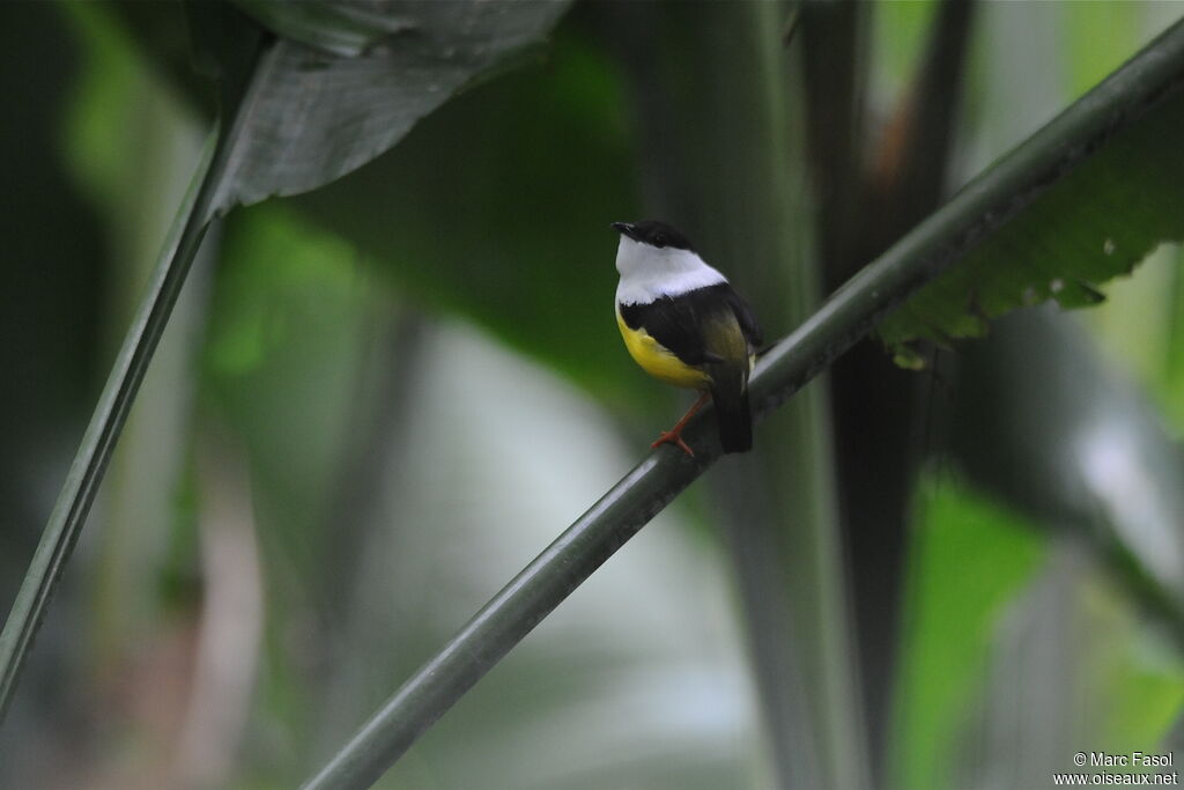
Would the bird @ (686, 329) be more than 30 cm from the camera in this shot? Write 1 for yes and 0 for no. -> 1
What's the camera depth reading for the spot at pixel (1130, 194) (centimetres)? Number only. -> 68.0
Estimate how far the spot at pixel (656, 16) lies from the bird @ (686, 329) in the physical scene. I need it in centimetres. Number only. -> 19.9
I want to know how far the spot at pixel (450, 185) is from the spot at pixel (1130, 194). I need it in centimetres. Number only. -> 35.0
So is the spot at pixel (59, 294) further from the camera than 44 cm, would you say? Write 1 for yes and 0 for no. -> 1
